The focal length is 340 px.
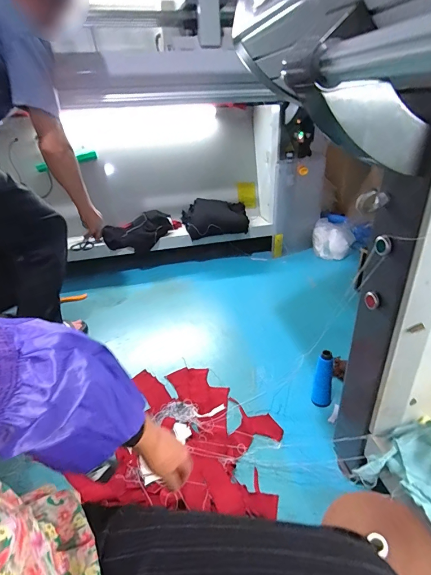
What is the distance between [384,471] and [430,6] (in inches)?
27.81

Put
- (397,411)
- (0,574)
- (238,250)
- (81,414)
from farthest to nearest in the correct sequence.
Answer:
(238,250) → (397,411) → (81,414) → (0,574)

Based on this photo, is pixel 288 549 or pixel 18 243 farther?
pixel 18 243

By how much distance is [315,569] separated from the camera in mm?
280

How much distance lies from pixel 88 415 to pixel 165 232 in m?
1.54

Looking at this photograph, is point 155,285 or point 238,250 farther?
point 238,250

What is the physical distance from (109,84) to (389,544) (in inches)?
59.03

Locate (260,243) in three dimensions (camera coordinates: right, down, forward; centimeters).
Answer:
(26.6, -25.6, 198.9)

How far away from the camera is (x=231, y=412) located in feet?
3.17

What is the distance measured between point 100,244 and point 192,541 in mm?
1581

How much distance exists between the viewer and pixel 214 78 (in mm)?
1297

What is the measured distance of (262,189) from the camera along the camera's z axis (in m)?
2.05

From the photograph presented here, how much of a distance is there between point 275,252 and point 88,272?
3.443ft

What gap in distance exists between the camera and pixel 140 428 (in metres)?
0.42

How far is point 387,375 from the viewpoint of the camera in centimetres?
60.9

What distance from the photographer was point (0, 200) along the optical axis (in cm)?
95.8

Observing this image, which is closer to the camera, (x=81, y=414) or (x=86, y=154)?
(x=81, y=414)

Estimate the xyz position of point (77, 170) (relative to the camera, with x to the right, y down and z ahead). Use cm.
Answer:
(-43.1, -36.4, 105.9)

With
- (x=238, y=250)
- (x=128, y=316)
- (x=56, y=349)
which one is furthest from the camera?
(x=238, y=250)

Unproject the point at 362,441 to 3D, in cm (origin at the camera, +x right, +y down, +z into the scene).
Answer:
(29.9, 31.3, 69.1)

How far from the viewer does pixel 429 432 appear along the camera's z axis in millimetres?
602

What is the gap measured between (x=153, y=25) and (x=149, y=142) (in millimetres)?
517

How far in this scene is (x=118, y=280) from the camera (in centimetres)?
175.1
